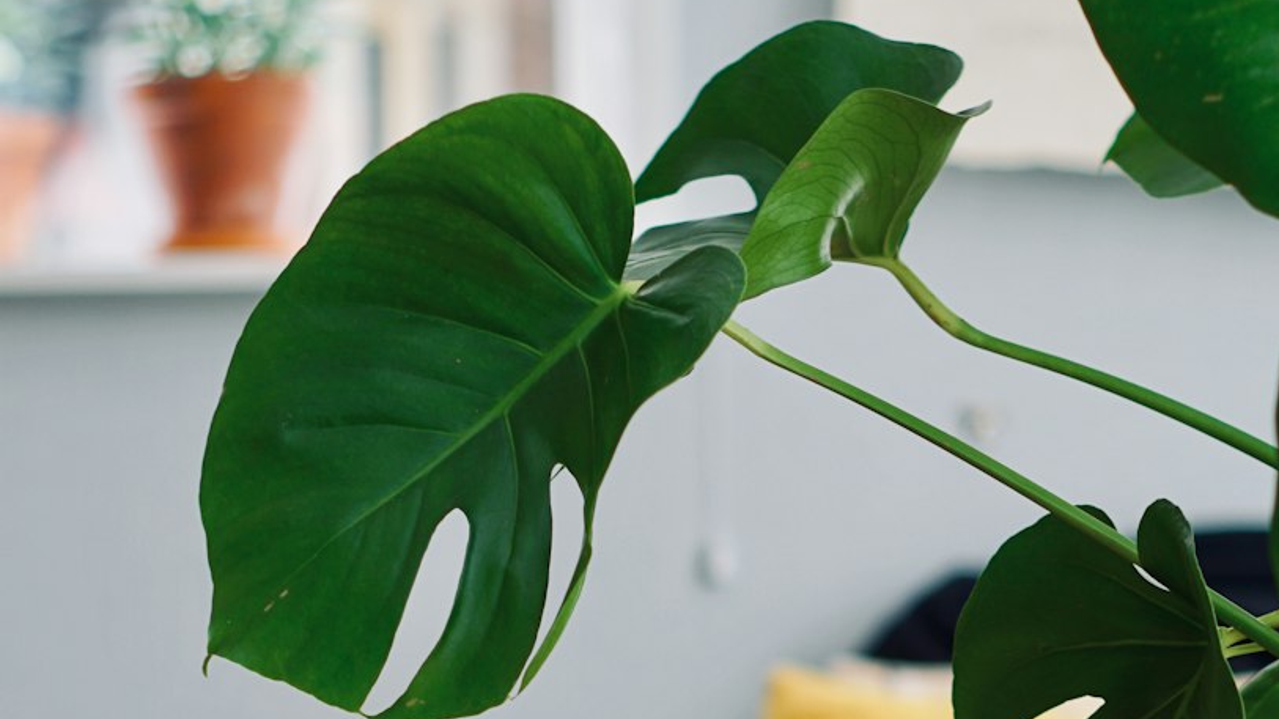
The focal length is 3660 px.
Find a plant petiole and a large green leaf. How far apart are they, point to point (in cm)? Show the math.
Plant petiole: at (1015, 483), depth ≈ 128.9 cm
Large green leaf: at (439, 403), depth ≈ 127.2 cm
Gap across the image ≈ 20.3 cm
Depth gap = 128.9 - 127.2 = 1.7 cm
Total distance = √(gap across the image² + depth gap²) = √(20.3² + 1.7²) = 20.4 cm
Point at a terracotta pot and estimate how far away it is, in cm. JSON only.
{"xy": [225, 153], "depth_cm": 366.8}
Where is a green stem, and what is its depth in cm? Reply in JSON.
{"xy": [1138, 394], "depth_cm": 122.5}
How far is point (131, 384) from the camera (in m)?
3.722
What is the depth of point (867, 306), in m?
3.655
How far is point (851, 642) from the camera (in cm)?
370.1
